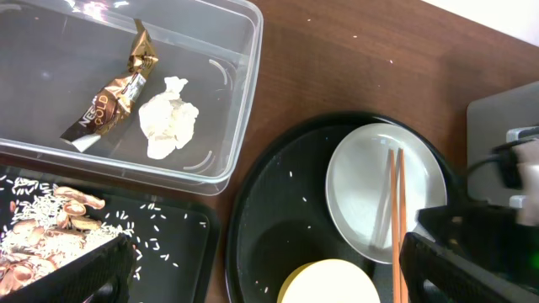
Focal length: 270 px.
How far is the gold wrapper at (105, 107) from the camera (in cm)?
28.4
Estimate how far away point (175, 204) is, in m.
0.315
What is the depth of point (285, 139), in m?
0.357
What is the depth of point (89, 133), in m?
0.275
